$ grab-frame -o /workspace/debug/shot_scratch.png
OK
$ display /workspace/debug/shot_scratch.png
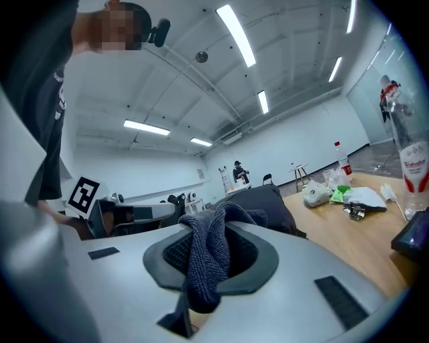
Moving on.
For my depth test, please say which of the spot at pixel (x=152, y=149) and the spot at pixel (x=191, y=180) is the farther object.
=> the spot at pixel (x=191, y=180)
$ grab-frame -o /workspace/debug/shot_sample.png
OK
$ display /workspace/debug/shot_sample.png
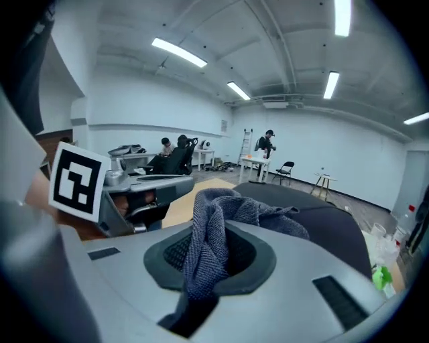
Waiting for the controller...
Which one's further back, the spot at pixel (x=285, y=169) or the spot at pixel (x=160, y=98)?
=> the spot at pixel (x=285, y=169)
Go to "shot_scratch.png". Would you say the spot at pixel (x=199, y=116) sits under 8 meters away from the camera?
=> yes
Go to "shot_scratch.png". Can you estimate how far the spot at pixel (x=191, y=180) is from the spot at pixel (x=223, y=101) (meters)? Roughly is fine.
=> 3.6 meters
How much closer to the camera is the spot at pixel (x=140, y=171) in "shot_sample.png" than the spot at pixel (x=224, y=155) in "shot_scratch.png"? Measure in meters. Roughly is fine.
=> 3.5 meters
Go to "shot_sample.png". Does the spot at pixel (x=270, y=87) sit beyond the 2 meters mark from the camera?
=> yes
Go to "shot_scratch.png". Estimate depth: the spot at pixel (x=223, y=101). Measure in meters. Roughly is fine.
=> 3.1 meters
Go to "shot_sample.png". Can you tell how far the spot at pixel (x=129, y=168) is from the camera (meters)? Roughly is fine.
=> 2.5 meters
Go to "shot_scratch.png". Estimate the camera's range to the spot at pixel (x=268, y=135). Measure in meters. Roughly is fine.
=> 4.1 meters
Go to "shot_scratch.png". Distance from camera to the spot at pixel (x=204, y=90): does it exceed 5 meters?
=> no
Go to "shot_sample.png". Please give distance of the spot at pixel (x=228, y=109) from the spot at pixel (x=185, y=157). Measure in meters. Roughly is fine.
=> 4.1 meters
